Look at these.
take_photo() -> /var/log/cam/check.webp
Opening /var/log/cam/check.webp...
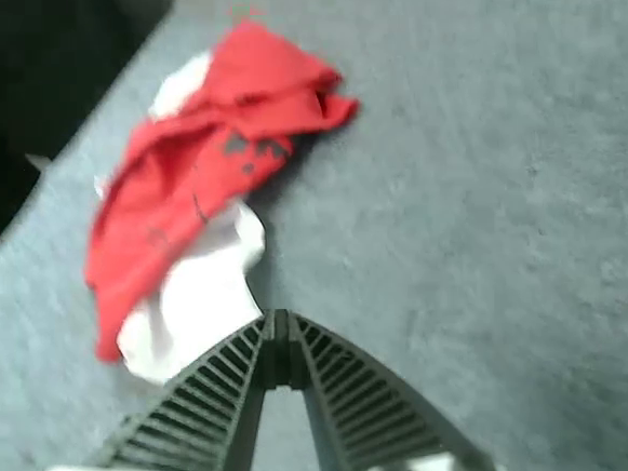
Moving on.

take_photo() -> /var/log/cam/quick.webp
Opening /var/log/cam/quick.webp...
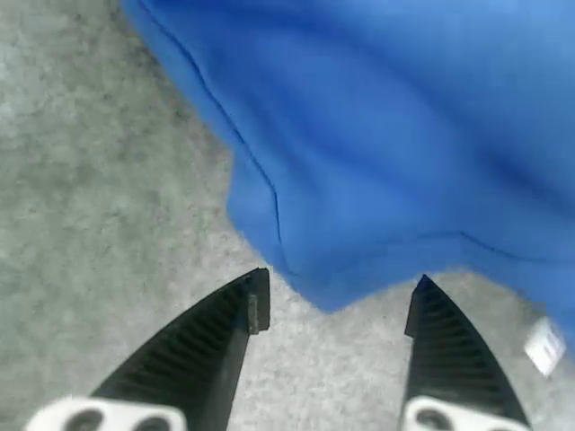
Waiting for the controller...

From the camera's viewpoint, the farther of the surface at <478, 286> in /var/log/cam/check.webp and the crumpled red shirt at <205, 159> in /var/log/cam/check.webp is the crumpled red shirt at <205, 159> in /var/log/cam/check.webp.
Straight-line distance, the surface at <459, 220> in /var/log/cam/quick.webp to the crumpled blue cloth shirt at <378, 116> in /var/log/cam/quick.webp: 4.7 centimetres.
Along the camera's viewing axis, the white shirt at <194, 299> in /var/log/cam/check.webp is 31.3 centimetres out.
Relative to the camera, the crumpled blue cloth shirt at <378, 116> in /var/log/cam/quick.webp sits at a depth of 12.4 centimetres.
